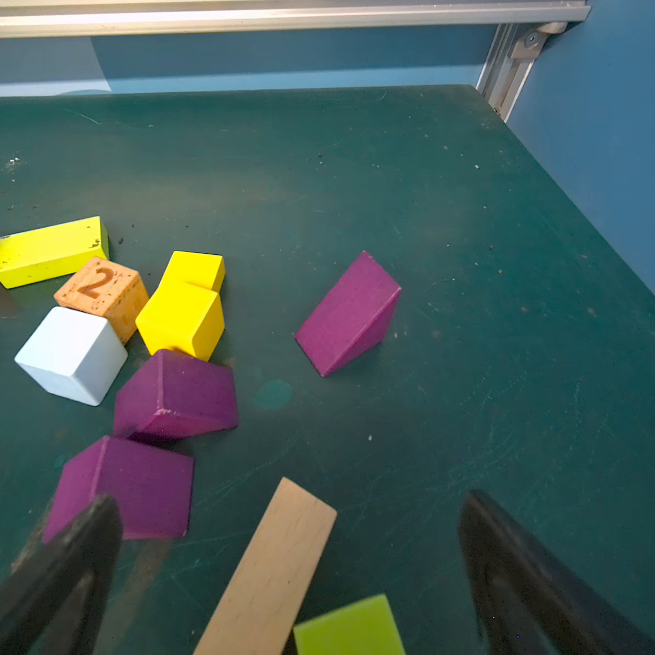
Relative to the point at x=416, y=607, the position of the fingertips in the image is higher.
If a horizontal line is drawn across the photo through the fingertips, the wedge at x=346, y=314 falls above it.
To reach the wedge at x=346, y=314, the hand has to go right.
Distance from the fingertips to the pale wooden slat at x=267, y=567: 50 mm.
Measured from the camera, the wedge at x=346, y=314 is 187 mm away.
